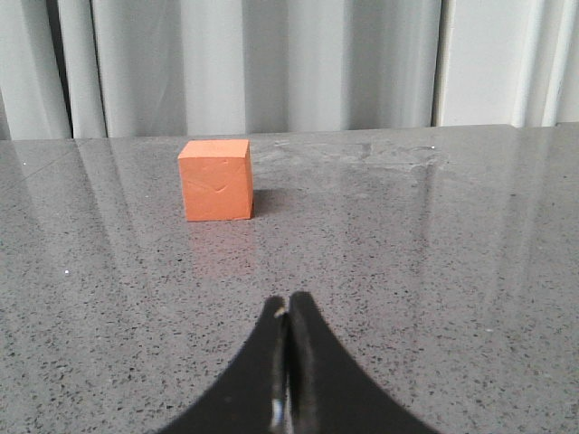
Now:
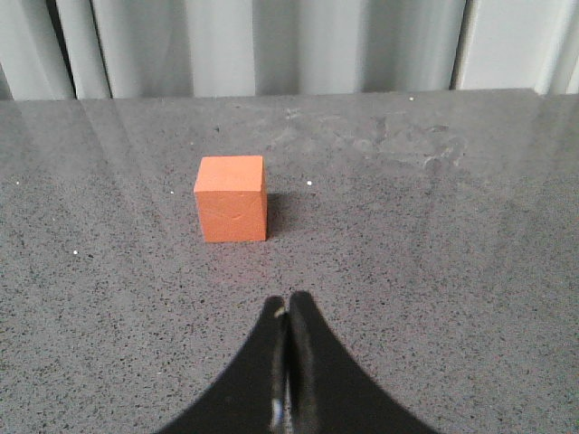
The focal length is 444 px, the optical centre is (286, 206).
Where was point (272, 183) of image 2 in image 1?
[259, 183]
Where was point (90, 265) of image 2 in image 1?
[64, 238]
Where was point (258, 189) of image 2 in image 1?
[242, 155]
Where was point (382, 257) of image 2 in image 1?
[370, 227]
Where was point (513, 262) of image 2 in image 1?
[506, 227]
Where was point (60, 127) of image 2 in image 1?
[53, 155]
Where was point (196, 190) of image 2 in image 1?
[180, 158]
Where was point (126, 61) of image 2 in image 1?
[124, 101]
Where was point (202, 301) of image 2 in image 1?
[179, 260]
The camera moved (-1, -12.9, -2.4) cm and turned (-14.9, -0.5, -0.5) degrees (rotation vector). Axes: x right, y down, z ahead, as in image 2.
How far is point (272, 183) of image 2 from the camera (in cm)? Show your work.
In image 1: (259, 183)
Lens distortion: small
Corrected for the turn = (259, 183) rotated by (14.9, 0.5, 0.5) degrees = (262, 63)
Disparity in y = 63 - 183 = -120 px
Pixels from centre = 63 - 206 = -143 px
Depth = (focal length · move down - pixels from centre · move ahead) / disparity = (444 · (-12.9) - (-143) · (-2.4)) / (-120) = (-5727.6 - 343.2) / (-120) = -6070.8 / (-120) = 50.6 cm
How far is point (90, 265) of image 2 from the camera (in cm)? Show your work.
In image 1: (64, 238)
Lens distortion: small
Corrected for the turn = (64, 238) rotated by (14.9, 0.5, 0.5) degrees = (66, 120)
Disparity in y = 120 - 265 = -145 px
Pixels from centre = 120 - 206 = -86 px
Depth = (focal length · move down - pixels from centre · move ahead) / disparity = (444 · (-12.9) - (-86) · (-2.4)) / (-145) = (-5727.6 - 206.4) / (-145) = -5934 / (-145) = 40.9 cm
